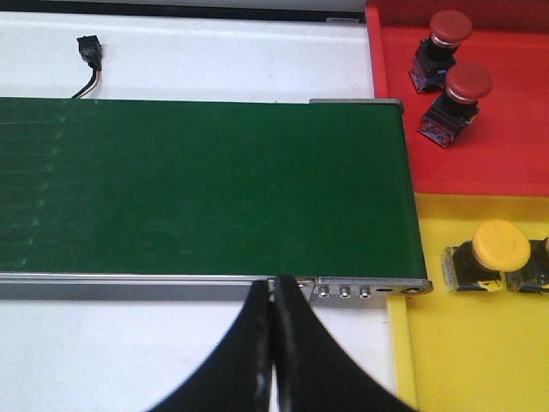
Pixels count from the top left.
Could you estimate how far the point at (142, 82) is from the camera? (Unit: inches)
17.6 inches
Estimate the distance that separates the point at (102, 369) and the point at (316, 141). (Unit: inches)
9.4 inches
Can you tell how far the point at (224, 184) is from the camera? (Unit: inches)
12.5 inches
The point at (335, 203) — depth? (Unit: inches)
12.2 inches
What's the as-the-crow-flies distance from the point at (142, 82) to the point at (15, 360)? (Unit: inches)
11.0 inches
